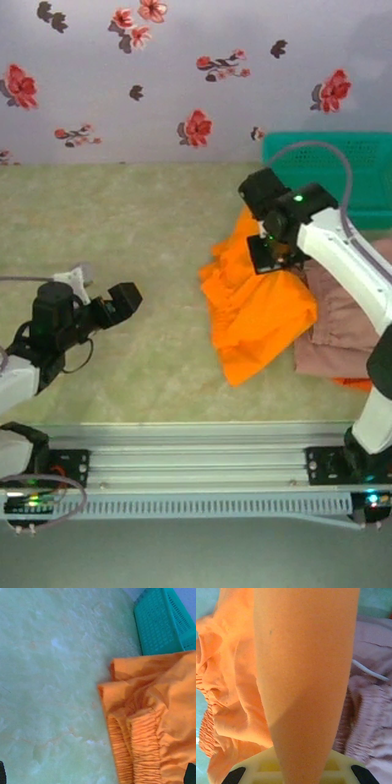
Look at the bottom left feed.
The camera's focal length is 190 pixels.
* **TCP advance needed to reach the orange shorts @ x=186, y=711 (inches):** 7
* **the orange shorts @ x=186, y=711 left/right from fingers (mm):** 139 right
